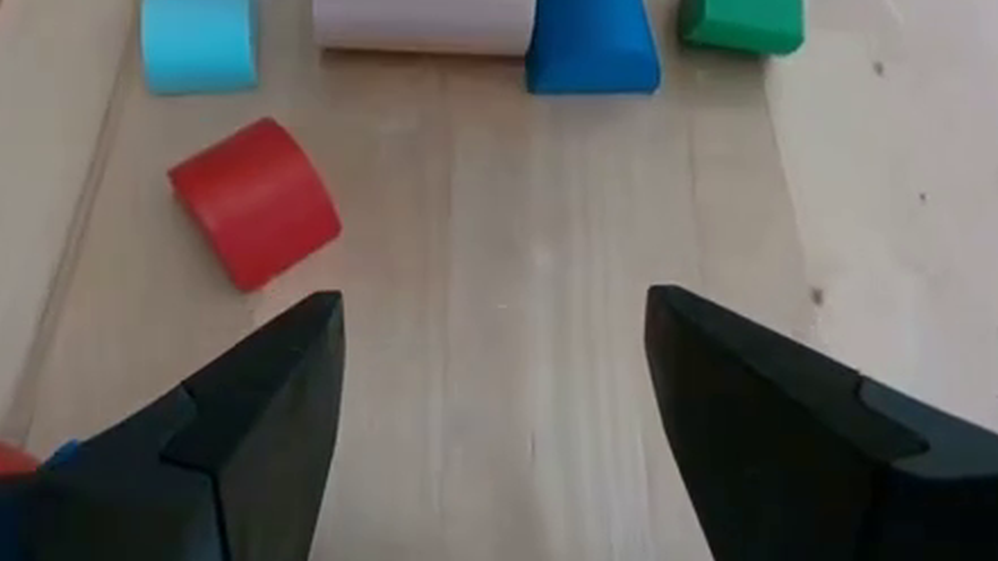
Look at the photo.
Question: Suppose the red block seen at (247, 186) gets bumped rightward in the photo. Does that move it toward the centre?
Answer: yes

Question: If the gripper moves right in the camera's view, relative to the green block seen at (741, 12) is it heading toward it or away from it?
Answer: toward it

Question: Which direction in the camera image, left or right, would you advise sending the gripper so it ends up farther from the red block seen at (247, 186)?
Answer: right

